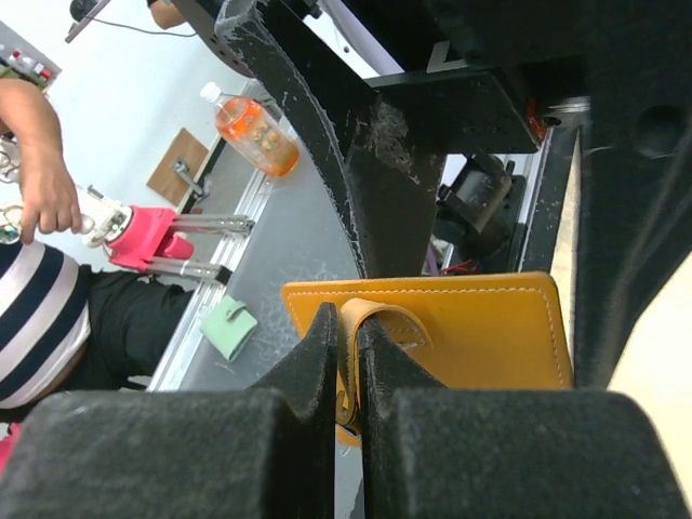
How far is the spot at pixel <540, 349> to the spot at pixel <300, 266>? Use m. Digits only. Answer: 0.594
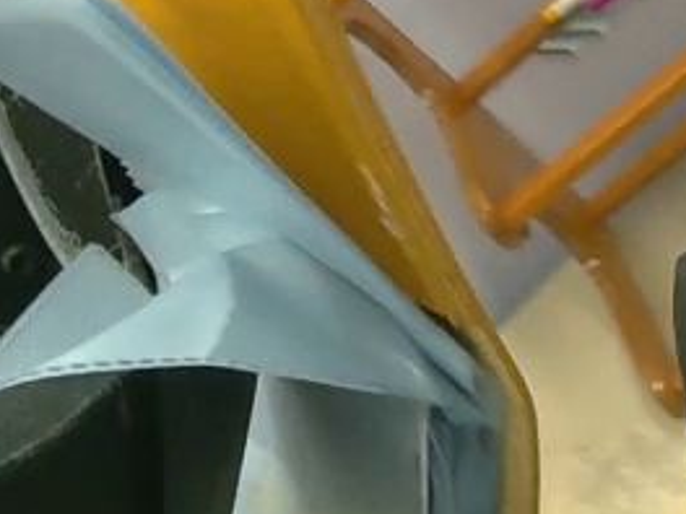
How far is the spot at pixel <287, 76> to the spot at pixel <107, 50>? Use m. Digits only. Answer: 0.018
